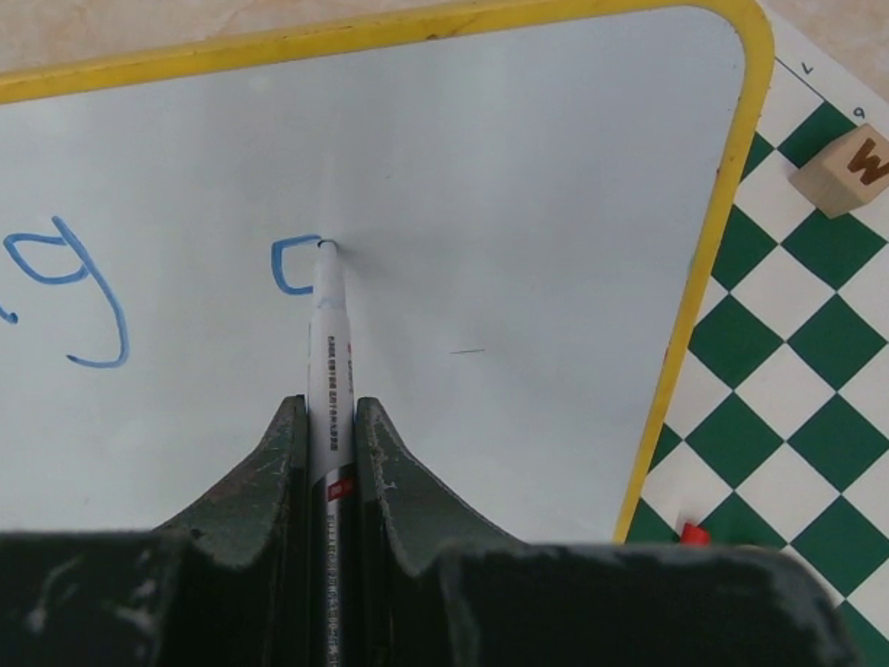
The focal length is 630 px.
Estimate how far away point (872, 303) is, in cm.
32.5
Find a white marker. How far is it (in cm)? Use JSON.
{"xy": [331, 395], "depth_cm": 12.3}
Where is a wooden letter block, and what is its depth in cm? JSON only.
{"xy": [844, 177], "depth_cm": 30.4}
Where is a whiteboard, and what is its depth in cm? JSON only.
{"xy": [23, 361], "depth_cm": 21.3}
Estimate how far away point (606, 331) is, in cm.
19.7
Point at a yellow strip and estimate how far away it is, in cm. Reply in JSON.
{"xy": [161, 68], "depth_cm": 14.2}
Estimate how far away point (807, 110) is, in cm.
33.8
